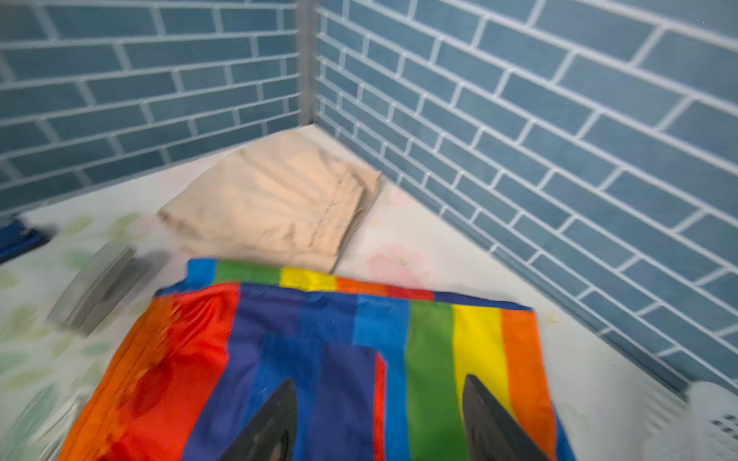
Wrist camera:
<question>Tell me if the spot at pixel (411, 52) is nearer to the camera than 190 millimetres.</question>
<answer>no</answer>
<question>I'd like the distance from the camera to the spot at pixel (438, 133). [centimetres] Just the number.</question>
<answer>50.0</answer>
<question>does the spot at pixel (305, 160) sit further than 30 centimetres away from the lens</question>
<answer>yes</answer>
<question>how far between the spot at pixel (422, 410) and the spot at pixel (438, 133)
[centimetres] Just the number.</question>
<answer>43.0</answer>
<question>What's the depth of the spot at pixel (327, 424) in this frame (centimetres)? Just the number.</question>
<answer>25.4</answer>
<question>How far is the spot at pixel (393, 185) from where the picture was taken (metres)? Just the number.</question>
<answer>0.558</answer>
